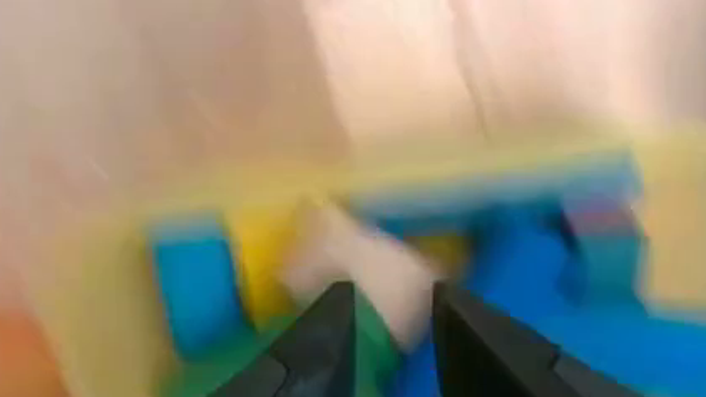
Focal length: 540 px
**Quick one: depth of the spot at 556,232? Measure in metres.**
0.166 m.

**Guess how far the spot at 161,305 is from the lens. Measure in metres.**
0.197 m.

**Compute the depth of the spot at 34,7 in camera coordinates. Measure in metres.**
0.161 m.

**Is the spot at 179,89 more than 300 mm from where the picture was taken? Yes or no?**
No.

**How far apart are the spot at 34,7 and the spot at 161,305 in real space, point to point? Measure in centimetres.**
10.5 cm.

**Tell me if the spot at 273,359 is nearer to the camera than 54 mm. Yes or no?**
No.

